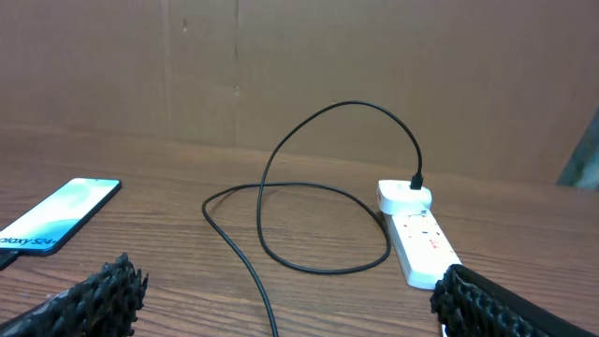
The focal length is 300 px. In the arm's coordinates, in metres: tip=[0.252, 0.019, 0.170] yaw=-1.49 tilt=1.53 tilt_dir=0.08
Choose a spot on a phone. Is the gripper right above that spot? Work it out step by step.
Phone: at (38, 233)
Going straight down, the gripper lands: below the picture
Error right in the picture ≈ -0.288 m
Error up in the picture ≈ 0.206 m
Picture right, in the arm's axes = (cos(yaw), sin(yaw)) = (cos(-1.49), sin(-1.49)) = (0.081, -0.997)
Picture up, in the arm's axes = (-sin(yaw), cos(yaw)) = (0.997, 0.081)
Move = error right × picture right + error up × picture up = -0.288 × (0.081, -0.997) + 0.206 × (0.997, 0.081) = (0.182, 0.304) m
New position = tip + move = (0.252, 0.019) + (0.182, 0.304) = (0.434, 0.323) m
Length of the move = √(0.182² + 0.304²) = 0.354 m
Lined up (within 0.02 m)? 0.354 ≥ 0.02, so no
